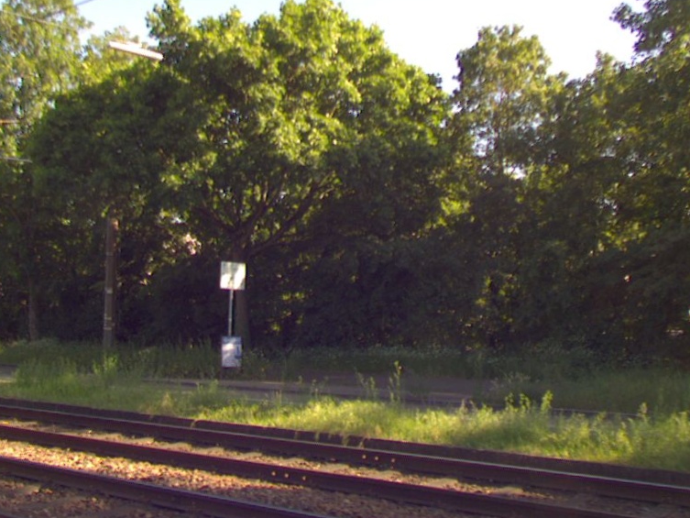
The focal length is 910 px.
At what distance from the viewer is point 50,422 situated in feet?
43.5

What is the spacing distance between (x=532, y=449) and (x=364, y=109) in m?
22.6

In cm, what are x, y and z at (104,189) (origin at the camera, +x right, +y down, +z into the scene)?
(-863, -242, 3208)

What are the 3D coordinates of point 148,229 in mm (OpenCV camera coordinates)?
(-8121, -1193, 37200)

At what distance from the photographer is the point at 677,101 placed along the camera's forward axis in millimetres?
24278

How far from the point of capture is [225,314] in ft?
107

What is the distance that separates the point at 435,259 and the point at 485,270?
1792 mm

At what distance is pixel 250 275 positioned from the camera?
3102 centimetres

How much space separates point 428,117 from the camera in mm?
29459

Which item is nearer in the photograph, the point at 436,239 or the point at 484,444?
the point at 484,444

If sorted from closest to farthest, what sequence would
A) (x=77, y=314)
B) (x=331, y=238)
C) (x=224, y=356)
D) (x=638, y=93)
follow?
1. (x=638, y=93)
2. (x=224, y=356)
3. (x=331, y=238)
4. (x=77, y=314)

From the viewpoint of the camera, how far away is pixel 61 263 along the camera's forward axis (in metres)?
40.1

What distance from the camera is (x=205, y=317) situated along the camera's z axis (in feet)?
110

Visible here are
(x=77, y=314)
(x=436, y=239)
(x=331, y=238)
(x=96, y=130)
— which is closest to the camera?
(x=96, y=130)

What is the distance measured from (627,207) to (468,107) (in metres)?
7.27

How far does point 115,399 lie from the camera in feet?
46.8

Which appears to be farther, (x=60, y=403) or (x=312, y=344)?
(x=312, y=344)

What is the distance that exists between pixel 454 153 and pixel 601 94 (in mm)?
4861

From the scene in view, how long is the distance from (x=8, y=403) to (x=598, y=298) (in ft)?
57.2

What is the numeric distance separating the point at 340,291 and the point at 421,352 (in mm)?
3476

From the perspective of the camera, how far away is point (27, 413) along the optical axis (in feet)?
45.0

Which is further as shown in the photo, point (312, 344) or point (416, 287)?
point (312, 344)

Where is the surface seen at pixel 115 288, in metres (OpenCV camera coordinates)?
(-9.12, 1.11, 35.45)
